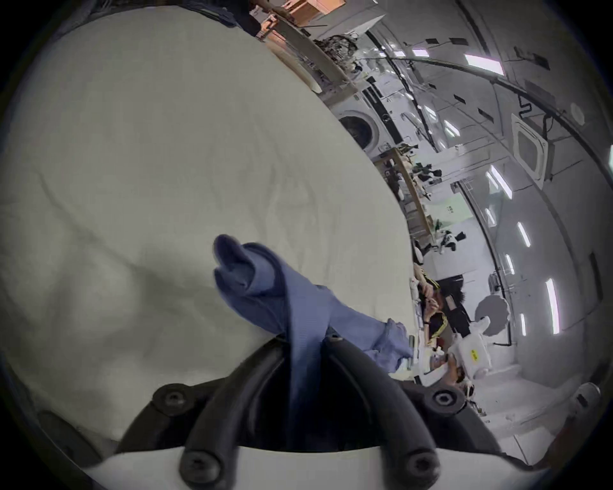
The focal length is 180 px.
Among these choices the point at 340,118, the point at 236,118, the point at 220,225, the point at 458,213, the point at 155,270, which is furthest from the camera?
the point at 458,213

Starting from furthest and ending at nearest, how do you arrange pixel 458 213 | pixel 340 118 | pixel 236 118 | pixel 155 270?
pixel 458 213 → pixel 340 118 → pixel 236 118 → pixel 155 270

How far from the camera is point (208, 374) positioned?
0.455ft

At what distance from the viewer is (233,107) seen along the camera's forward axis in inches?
9.82

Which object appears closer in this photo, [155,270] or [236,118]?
[155,270]

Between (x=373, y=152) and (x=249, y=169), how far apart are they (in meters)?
1.56

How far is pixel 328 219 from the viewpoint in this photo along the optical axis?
0.39 meters

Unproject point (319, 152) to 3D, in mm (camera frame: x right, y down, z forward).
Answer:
(36, -259, 465)

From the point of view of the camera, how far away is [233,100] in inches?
9.94

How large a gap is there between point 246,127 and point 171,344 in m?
0.33

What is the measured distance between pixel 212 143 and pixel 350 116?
1428 mm

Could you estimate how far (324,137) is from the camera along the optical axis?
0.53 metres

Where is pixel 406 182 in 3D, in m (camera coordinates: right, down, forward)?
(1.040, -0.657, 1.637)

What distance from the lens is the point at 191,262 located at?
16.2cm

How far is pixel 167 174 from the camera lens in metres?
0.15

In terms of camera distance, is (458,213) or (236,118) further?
(458,213)

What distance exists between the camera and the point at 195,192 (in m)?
0.18

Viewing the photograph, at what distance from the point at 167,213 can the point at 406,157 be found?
24.665 feet

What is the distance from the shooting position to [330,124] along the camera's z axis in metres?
0.65

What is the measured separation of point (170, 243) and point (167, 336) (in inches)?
3.54

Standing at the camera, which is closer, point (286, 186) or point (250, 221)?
point (250, 221)

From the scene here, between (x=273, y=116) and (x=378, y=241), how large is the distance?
524 mm

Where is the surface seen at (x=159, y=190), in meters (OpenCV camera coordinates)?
(-0.154, -0.058, 0.145)
